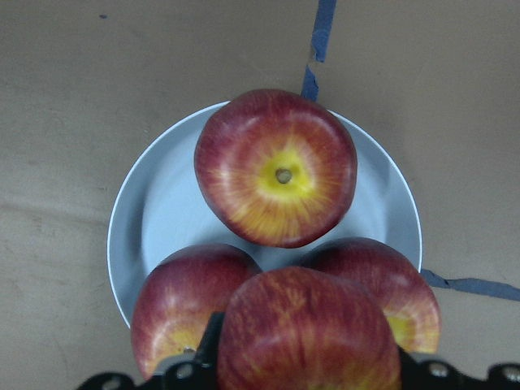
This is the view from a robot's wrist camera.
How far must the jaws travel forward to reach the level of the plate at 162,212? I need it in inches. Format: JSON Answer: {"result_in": 2.8}
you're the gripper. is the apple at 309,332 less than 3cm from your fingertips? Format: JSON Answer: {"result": false}
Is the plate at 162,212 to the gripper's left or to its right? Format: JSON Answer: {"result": "left"}
